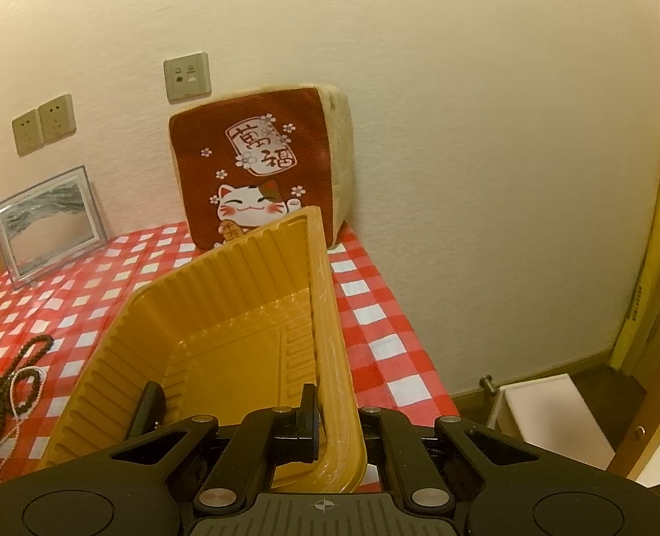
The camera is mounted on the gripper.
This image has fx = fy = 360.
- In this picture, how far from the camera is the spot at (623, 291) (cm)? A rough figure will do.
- The spot at (623, 291) appears at a camera distance of 101 cm.
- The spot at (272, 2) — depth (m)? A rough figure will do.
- The spot at (272, 2) is at a depth of 0.53 m.
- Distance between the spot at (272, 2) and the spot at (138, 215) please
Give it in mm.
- A straight line from the spot at (272, 2) to the spot at (138, 215) would be 496 mm long.
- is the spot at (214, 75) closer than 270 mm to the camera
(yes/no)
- no
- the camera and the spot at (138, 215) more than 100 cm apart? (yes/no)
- no
